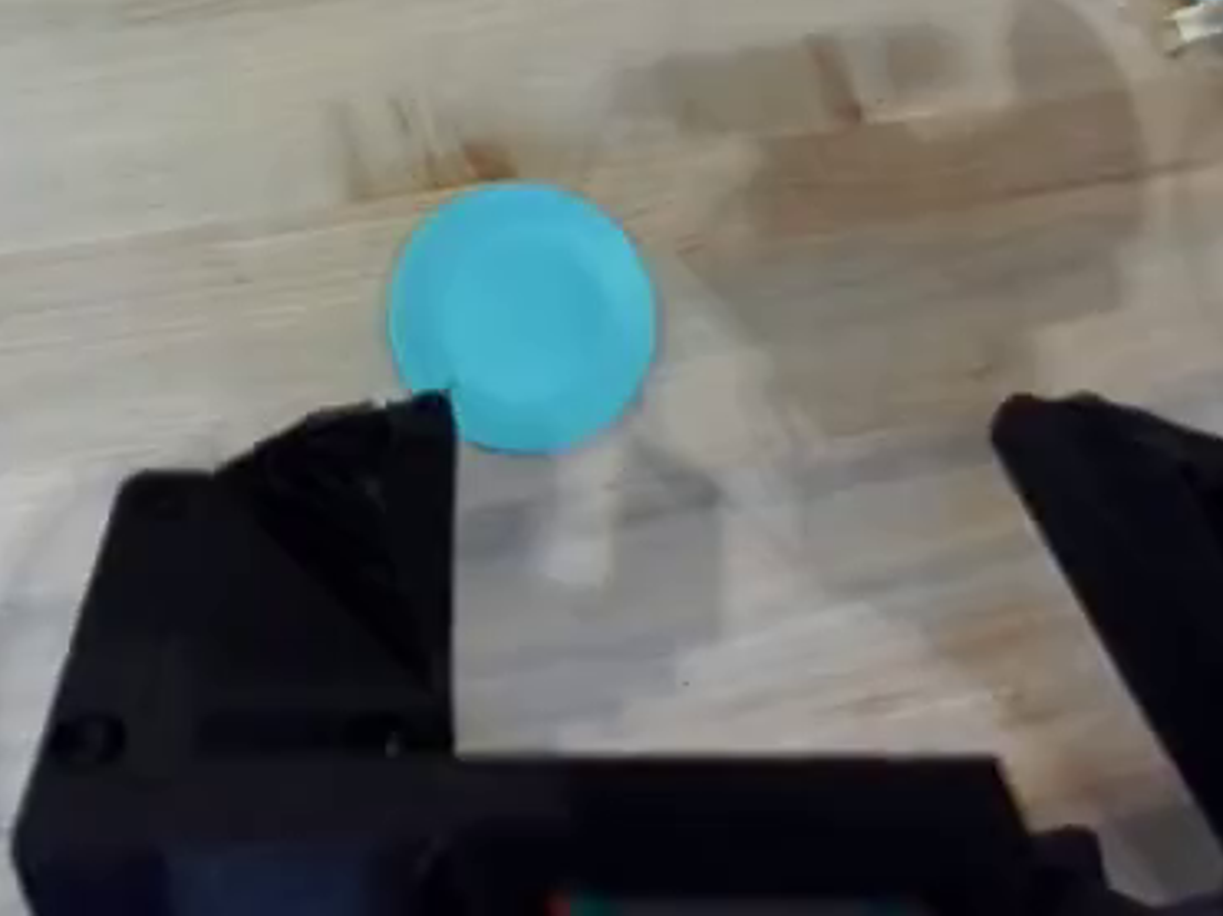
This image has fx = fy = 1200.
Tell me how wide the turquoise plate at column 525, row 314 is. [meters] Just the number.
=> 0.115
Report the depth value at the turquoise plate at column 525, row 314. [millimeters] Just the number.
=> 512
